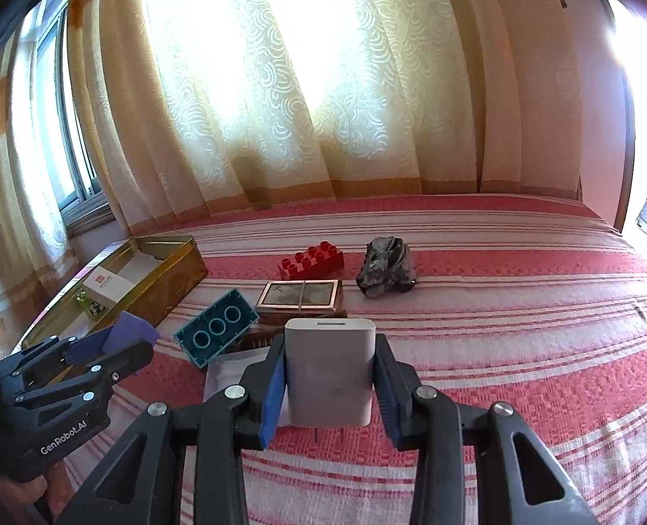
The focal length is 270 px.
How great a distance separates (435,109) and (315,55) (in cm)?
20.5

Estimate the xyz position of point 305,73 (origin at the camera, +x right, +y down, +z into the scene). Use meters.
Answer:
(-0.030, -0.303, 0.344)

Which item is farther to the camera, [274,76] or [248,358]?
[274,76]

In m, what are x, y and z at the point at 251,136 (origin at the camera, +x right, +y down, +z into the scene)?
(-0.130, -0.229, 0.427)

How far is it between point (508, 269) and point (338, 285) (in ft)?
0.597

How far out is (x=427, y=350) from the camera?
0.175 m

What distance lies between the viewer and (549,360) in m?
0.134

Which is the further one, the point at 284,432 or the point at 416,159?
the point at 416,159

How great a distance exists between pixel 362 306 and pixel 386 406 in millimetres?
151

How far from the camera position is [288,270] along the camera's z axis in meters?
0.261

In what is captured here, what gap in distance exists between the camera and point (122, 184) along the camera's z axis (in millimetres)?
479

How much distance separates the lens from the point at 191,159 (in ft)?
1.407

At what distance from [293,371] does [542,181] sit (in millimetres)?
529

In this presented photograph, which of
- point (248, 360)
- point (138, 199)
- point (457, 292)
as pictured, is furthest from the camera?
point (138, 199)

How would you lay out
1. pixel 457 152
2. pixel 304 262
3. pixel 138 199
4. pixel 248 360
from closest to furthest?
pixel 248 360 < pixel 304 262 < pixel 457 152 < pixel 138 199

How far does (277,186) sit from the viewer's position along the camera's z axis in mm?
462

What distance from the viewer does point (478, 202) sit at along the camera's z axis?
37.0 cm

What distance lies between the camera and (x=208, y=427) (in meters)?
0.057

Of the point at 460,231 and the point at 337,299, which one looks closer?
the point at 337,299

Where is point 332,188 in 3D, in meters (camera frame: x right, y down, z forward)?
(0.015, -0.130, 0.454)

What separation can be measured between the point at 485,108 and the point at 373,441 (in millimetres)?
457

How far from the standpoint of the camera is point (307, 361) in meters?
0.101

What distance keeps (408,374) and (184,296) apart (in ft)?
0.928
